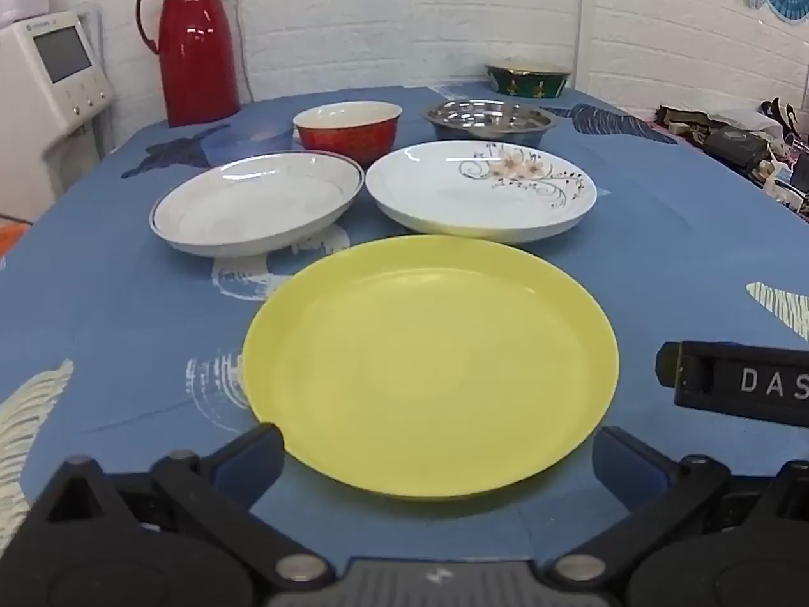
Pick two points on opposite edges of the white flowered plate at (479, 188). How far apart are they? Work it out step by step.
Physical size ≈ 17.6 cm
Opposite edges: (365, 175), (593, 204)
Size in pixels = √((593 - 365)² + (204 - 175)²) = 230 px
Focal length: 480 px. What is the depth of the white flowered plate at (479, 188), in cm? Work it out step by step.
Distance from the camera = focal length · physical size / size in pixels = 480 · 17.6 / 230 = 36.7 cm
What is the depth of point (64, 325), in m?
0.254
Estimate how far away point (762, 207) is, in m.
0.431
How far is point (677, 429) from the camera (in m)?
0.205
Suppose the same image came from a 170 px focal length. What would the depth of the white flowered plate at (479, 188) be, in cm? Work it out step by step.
Distance from the camera = focal length · physical size / size in pixels = 170 · 17.6 / 230 = 13.0 cm
